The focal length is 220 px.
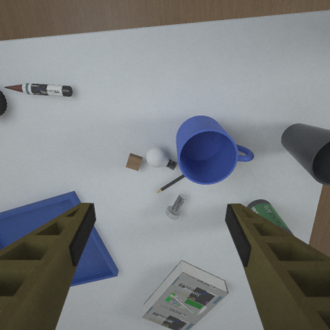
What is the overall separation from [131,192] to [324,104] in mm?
380

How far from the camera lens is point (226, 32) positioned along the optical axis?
0.343 m

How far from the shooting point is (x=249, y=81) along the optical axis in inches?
14.56

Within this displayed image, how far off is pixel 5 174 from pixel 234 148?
0.438 meters

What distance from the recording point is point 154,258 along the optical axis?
0.529 metres

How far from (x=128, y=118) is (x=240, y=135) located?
203mm

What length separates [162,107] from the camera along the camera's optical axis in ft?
1.275

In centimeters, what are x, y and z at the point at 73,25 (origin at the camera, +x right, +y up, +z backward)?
(-41.8, 63.4, -101.4)

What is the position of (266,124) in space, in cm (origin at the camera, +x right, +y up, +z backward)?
(17.9, 7.1, -39.8)

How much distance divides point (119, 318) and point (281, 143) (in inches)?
24.11

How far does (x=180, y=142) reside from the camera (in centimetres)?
33.7

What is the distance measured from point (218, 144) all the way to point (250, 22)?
19.3 centimetres

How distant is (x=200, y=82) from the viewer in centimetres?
37.2

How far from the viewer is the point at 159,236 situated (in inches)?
19.79

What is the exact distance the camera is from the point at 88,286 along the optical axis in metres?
0.571

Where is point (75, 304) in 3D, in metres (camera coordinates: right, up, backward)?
(-0.241, -0.372, -0.599)

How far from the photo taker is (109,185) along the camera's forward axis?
45.2 centimetres

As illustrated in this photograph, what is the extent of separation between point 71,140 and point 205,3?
3.045 feet
